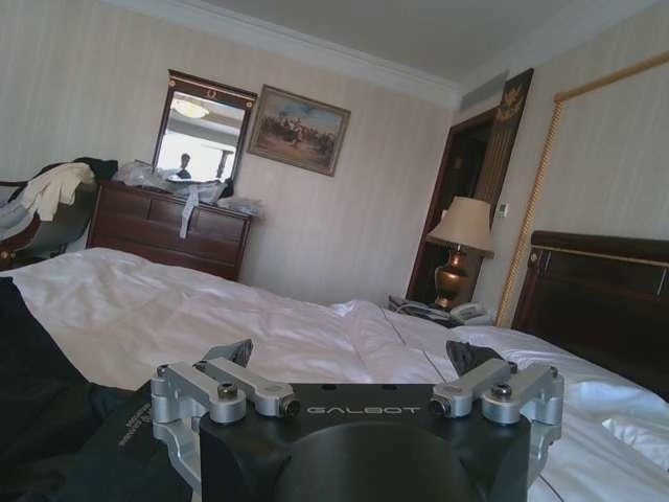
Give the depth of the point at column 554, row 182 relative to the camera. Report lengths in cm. 223.5cm
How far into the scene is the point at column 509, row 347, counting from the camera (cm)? 160.7cm
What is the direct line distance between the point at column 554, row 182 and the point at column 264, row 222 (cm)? 238.6cm
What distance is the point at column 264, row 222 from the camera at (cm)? 376.4cm
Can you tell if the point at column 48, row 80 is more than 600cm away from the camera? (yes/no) No
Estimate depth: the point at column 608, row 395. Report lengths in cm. 128.3cm
